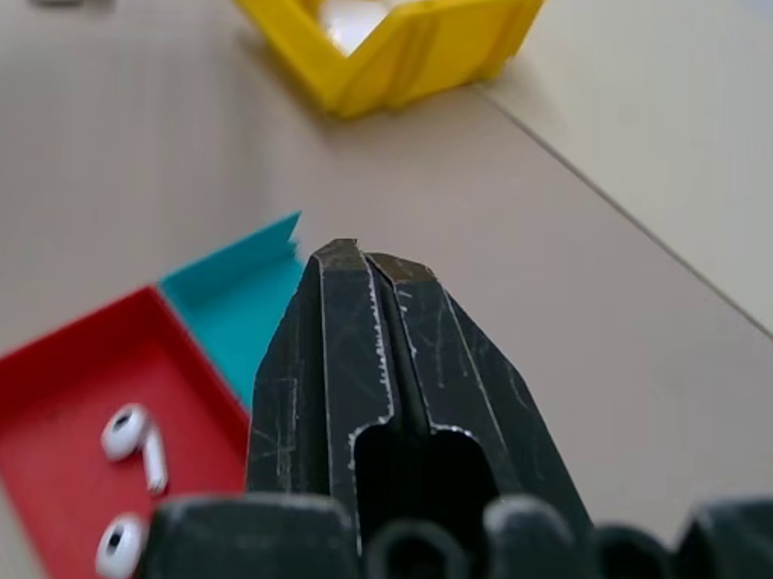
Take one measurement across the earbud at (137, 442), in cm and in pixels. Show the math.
Actual size ~ 2.5 cm
Edge pixels: (111, 420), (166, 467)
Size in the image = sqrt((166 - 111)**2 + (467 - 420)**2) = 72 px
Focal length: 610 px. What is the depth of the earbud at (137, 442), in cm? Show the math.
Distance from the camera = focal length * actual size / size in the image = 610 * 2.5 / 72 = 21.2 cm
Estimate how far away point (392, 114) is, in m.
0.367
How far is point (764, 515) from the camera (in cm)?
4.5
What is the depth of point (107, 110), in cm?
32.2
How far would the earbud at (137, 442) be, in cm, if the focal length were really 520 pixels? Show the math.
Distance from the camera = focal length * actual size / size in the image = 520 * 2.5 / 72 = 18.1 cm
